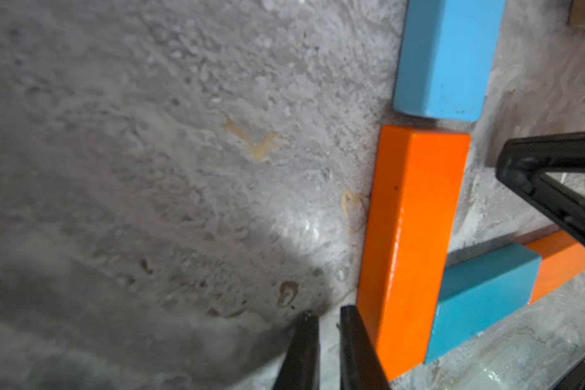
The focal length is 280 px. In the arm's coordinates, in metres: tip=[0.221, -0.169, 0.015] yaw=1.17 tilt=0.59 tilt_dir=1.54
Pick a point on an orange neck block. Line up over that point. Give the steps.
Orange neck block: pixel (410, 224)
Spot straight below the gripper: (324, 311)
Error right in the picture ~ 0.024 m
Error up in the picture ~ 0.032 m
Picture right, in the arm's axes = (cos(yaw), sin(yaw)) = (cos(1.17), sin(1.17)) = (0.390, 0.921)
Picture up, in the arm's axes = (-sin(yaw), cos(yaw)) = (-0.921, 0.390)
Move = error right * picture right + error up * picture up = 0.024 * (0.390, 0.921) + 0.032 * (-0.921, 0.390) = (-0.020, 0.035) m
Target = tip + move = (0.221, -0.169) + (-0.020, 0.035) = (0.201, -0.134) m
Length of the move = sqrt((-0.020)**2 + 0.035**2) = 0.040 m
Lined up already (within 0.02 m)? 0.040 >= 0.02, so no
